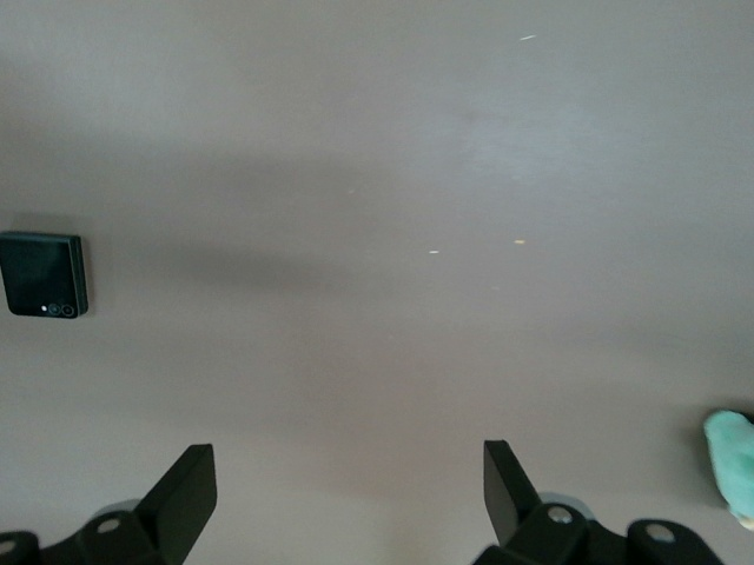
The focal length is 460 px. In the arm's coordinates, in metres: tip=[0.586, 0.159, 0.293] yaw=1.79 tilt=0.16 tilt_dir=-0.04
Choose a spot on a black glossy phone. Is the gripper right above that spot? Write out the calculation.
Black glossy phone: pixel (40, 264)
Where the gripper would land: (377, 265)
Offset right in the image ≈ -0.326 m
Offset up in the image ≈ 0.006 m
Image right, in the arm's axes = (cos(yaw), sin(yaw)) = (cos(1.79), sin(1.79)) = (-0.217, 0.976)
Image up, in the arm's axes = (-sin(yaw), cos(yaw)) = (-0.976, -0.217)
Move = offset right * image right + offset up * image up = -0.326 * (-0.217, 0.976) + 0.006 * (-0.976, -0.217) = (0.065, -0.319) m
Target = tip + move = (0.586, 0.159) + (0.065, -0.319) = (0.651, -0.160) m
Length of the move = sqrt(0.065^2 + (-0.319)^2) = 0.326 m
Lined up (within 0.02 m)? 0.326 >= 0.02, so no
